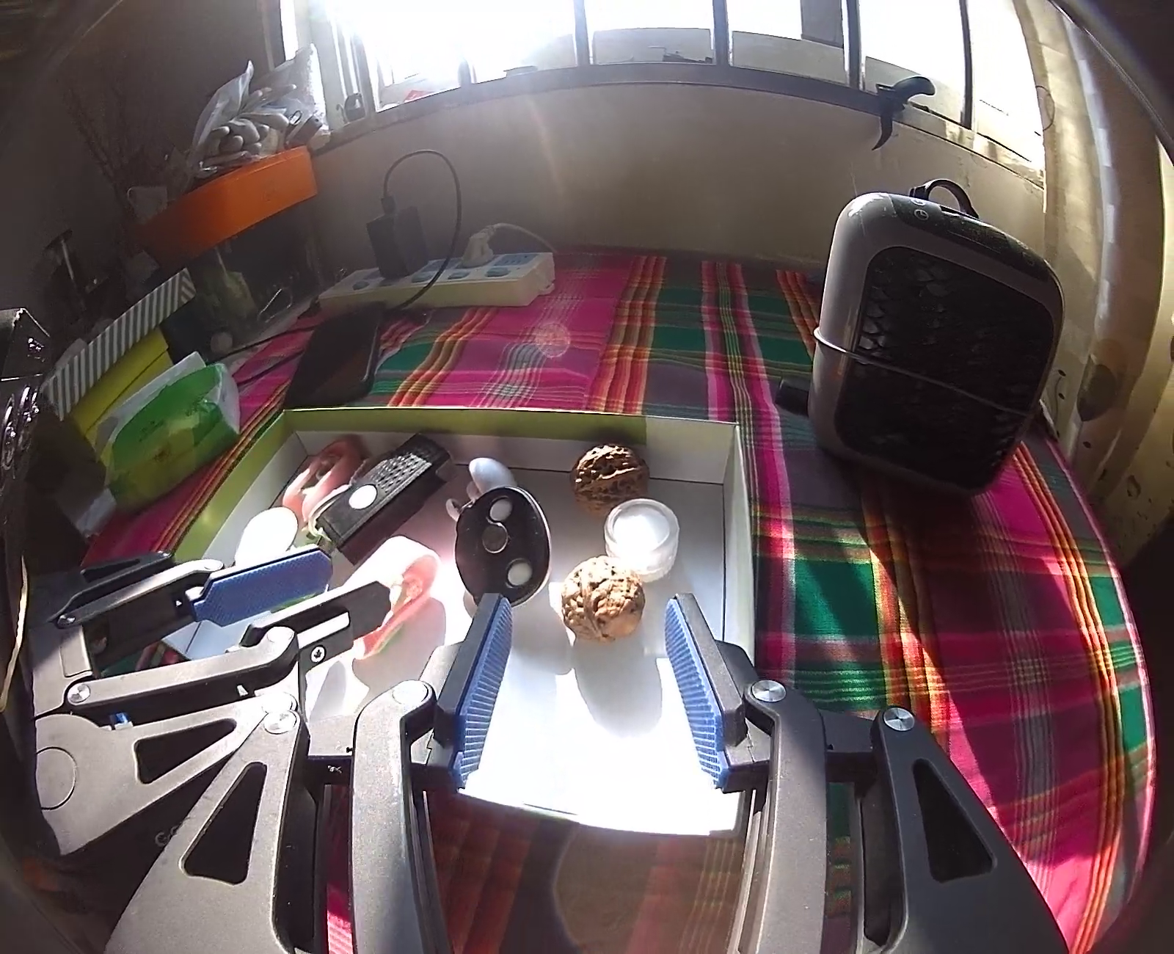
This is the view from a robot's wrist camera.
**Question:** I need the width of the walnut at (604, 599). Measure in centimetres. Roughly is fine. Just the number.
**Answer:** 3

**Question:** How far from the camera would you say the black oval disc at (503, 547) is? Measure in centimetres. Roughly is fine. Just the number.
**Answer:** 15

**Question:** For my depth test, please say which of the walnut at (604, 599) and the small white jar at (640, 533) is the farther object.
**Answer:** small white jar

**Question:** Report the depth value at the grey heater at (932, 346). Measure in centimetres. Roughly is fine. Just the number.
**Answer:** 14

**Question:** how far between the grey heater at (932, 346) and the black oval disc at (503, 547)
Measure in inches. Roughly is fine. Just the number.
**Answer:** 7

